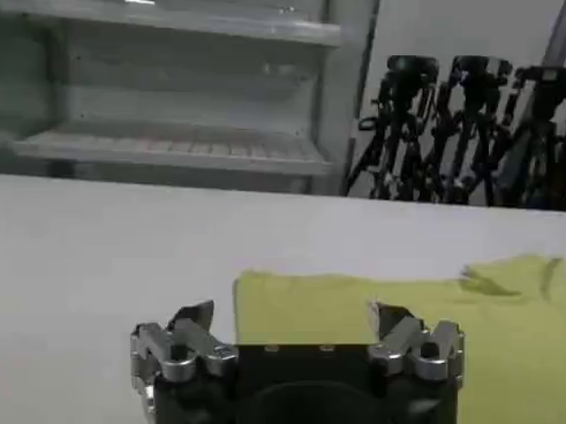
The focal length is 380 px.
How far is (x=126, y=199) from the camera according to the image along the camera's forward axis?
1.877ft

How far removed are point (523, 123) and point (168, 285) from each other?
1.49 m

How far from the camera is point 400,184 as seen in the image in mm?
1228

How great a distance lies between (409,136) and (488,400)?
995 mm

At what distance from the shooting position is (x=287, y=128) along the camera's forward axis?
4.803ft

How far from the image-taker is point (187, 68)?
52.74 inches

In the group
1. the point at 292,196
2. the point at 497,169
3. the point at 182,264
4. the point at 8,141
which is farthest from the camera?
the point at 497,169

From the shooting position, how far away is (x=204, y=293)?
0.38 m

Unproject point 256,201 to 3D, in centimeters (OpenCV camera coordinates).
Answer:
(-4.4, -1.8, 62.8)

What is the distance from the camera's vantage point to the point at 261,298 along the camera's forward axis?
1.243 feet

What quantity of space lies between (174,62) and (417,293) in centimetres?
121.6

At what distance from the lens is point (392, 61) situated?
1306 mm

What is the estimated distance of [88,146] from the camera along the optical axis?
1.06m

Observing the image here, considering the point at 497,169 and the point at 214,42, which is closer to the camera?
the point at 214,42

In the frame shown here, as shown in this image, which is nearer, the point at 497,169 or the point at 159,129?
the point at 159,129

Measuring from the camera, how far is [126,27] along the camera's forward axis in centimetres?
126.5

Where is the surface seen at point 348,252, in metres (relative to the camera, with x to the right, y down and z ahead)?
(0.084, 0.053, 0.495)

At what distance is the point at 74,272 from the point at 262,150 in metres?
0.90

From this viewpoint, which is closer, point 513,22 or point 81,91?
point 81,91

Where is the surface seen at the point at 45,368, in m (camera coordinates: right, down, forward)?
(-0.175, 0.115, 0.269)

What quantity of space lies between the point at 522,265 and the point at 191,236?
434 mm

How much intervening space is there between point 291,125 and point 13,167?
920mm

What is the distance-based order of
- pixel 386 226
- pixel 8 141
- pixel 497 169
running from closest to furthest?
pixel 386 226 → pixel 8 141 → pixel 497 169
